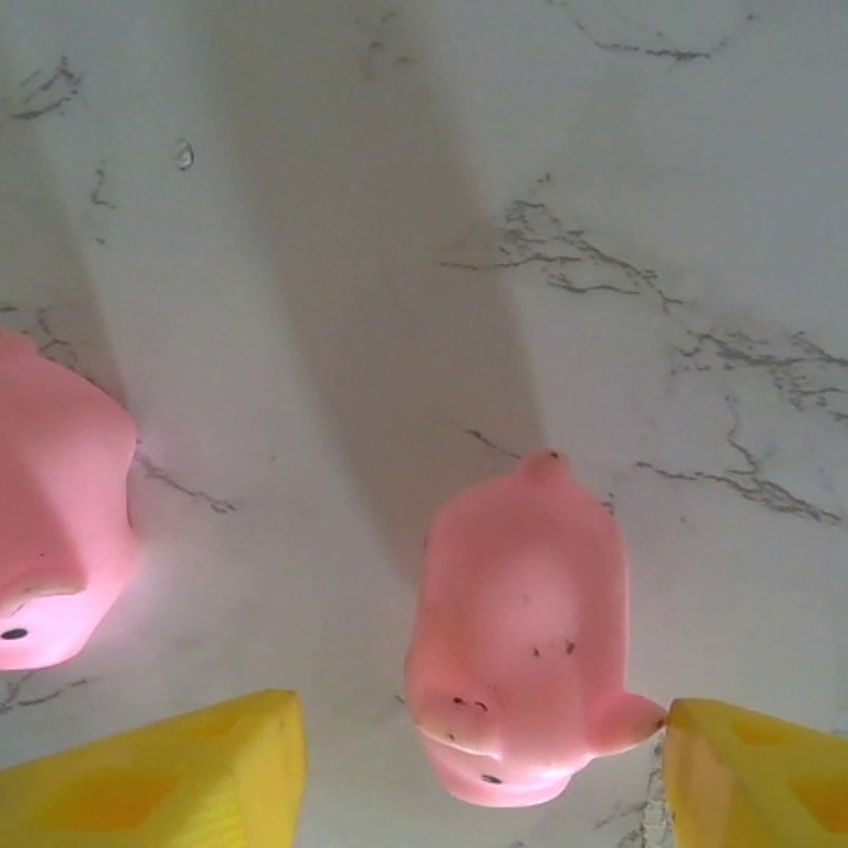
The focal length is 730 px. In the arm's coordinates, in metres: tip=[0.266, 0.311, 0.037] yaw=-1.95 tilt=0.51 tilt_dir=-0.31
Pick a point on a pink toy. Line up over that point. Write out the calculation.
Pink toy: pixel (10, 534)
Where the gripper would land: (487, 734)
Offset right in the picture ≈ -0.064 m
Offset up in the picture ≈ 0.025 m
Picture right, in the arm's axes = (cos(yaw), sin(yaw)) = (cos(-1.95), sin(-1.95)) = (-0.370, -0.929)
Picture up, in the arm's axes = (-sin(yaw), cos(yaw)) = (0.929, -0.370)
Move = offset right × picture right + offset up × picture up = -0.064 × (-0.370, -0.929) + 0.025 × (0.929, -0.370) = (0.047, 0.050) m
Target = tip + move = (0.266, 0.311) + (0.047, 0.050) = (0.313, 0.361) m
Distance to move = √(0.047² + 0.050²) = 0.069 m
Lined up before the move (within 0.02 m)? 0.069 ≥ 0.02, so no
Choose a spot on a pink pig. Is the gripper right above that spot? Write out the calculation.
Pink pig: pixel (517, 698)
Where the gripper would land: (487, 734)
Offset right in the picture ≈ 0.004 m
Offset up in the picture ≈ 0.005 m
Picture right, in the arm's axes = (cos(yaw), sin(yaw)) = (cos(-1.95), sin(-1.95)) = (-0.370, -0.929)
Picture up, in the arm's axes = (-sin(yaw), cos(yaw)) = (0.929, -0.370)
Move = offset right × picture right + offset up × picture up = 0.004 × (-0.370, -0.929) + 0.005 × (0.929, -0.370) = (0.003, -0.006) m
Target = tip + move = (0.266, 0.311) + (0.003, -0.006) = (0.269, 0.305) m
Distance to move = √(0.003² + (-0.006)²) = 0.007 m
Lined up (within 0.02 m)? 0.007 < 0.02, so yes
